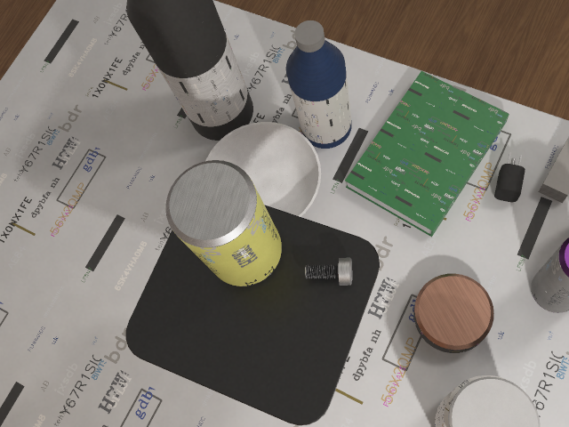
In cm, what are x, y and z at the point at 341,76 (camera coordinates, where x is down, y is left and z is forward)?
(-15.0, -6.3, 69.2)

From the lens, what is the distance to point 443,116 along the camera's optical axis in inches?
31.01

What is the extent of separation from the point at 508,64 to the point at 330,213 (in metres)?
1.241

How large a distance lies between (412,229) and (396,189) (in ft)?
0.174

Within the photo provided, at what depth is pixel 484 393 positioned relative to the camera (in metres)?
0.559

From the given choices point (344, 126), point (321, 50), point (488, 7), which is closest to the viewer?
point (321, 50)

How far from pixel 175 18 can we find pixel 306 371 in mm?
362

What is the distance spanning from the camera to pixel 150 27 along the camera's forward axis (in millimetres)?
630

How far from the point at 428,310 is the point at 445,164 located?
0.607 feet

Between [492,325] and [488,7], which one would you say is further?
[488,7]

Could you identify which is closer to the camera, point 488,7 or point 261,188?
point 261,188

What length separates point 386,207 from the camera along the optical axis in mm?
776

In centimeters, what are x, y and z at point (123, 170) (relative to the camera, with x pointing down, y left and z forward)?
(-5.9, 21.9, 85.6)

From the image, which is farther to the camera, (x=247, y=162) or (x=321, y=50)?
(x=247, y=162)

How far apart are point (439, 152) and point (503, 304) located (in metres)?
0.196

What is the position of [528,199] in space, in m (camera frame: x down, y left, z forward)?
(-0.017, -0.293, 0.758)

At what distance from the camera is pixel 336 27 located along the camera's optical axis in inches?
76.06

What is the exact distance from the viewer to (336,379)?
0.505 metres

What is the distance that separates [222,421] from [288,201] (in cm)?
27.5

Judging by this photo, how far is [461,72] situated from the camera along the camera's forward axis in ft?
5.951

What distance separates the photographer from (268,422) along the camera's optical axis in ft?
2.343

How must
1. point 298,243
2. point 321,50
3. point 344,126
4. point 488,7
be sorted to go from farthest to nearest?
1. point 488,7
2. point 344,126
3. point 321,50
4. point 298,243

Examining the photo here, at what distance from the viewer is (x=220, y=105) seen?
0.771 m
